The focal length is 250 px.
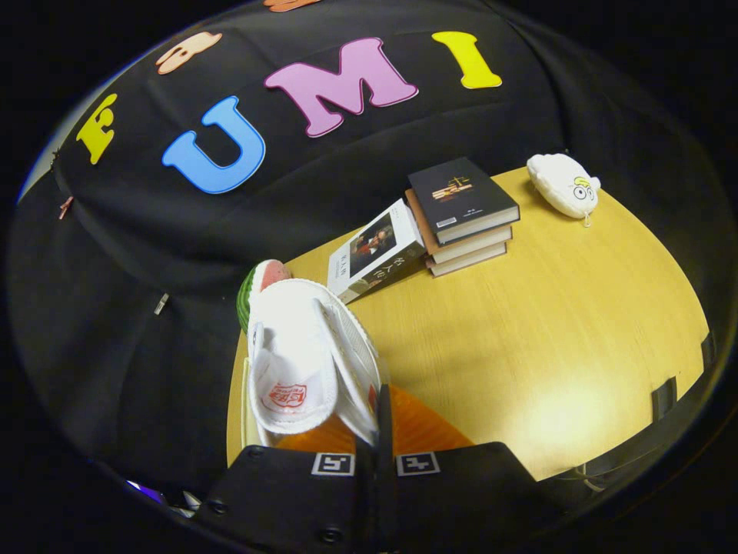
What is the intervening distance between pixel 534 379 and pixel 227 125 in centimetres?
99.2

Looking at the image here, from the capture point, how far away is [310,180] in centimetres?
72.2

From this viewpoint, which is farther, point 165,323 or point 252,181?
point 165,323

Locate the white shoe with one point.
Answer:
(296,362)

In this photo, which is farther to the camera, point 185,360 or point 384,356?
point 185,360

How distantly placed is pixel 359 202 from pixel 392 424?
0.80 meters

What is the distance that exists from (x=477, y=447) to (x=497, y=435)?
0.33 metres

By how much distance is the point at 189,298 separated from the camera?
942mm

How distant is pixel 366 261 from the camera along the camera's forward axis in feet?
1.73

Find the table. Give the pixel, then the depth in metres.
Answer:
(569, 338), 0.299 metres

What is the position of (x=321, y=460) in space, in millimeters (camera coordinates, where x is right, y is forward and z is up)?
(-16, 60, -68)

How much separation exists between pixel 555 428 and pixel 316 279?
704mm

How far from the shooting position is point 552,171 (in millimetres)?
395

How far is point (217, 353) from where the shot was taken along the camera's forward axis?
89.1 centimetres

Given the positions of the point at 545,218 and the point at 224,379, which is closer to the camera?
the point at 545,218

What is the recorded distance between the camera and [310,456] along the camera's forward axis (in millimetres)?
62

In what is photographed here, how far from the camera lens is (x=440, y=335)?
0.43 m

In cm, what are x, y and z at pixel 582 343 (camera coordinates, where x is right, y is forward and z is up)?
(33.9, 28.0, -11.7)

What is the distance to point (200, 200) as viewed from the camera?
26.95 inches
